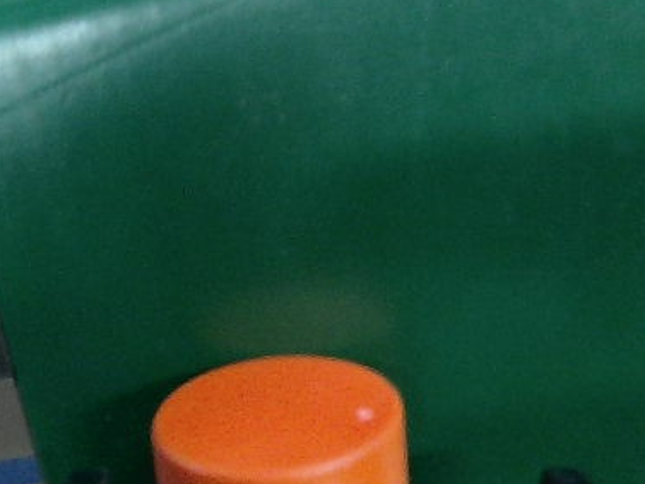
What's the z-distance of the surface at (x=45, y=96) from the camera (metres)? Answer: Approximately 0.153 metres
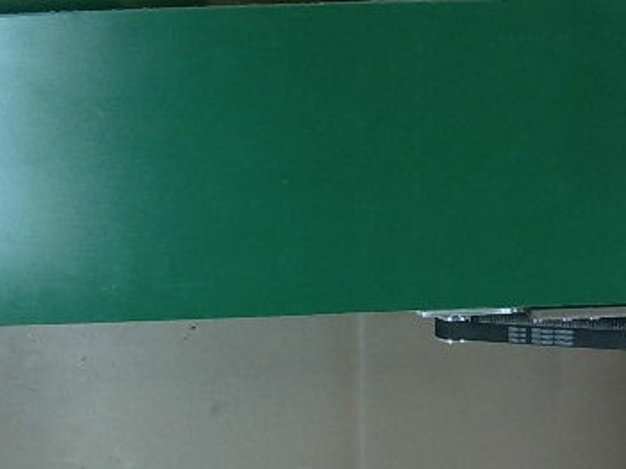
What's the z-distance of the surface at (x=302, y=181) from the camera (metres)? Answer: Approximately 0.393 metres
